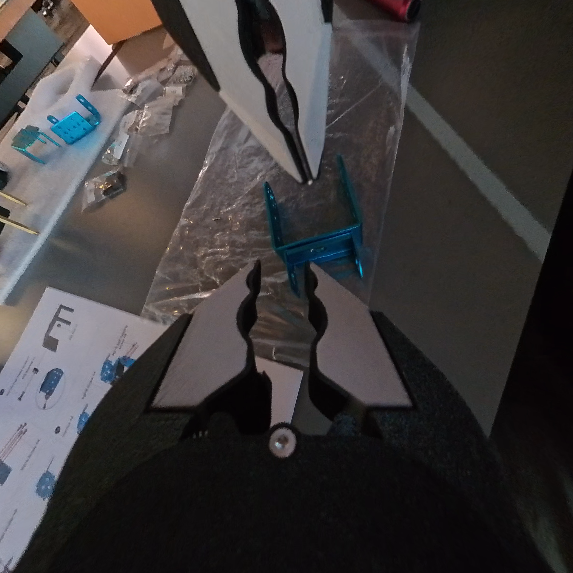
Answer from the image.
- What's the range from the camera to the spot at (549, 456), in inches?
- Close to 4.1 inches.
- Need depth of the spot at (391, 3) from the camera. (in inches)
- Around 8.3 inches.
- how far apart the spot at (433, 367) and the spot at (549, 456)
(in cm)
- Close to 9.3 centimeters.
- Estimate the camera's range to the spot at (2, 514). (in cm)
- I'd say 17.8 centimeters.
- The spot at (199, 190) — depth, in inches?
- 9.0 inches or so.
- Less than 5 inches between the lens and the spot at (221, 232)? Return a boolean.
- false
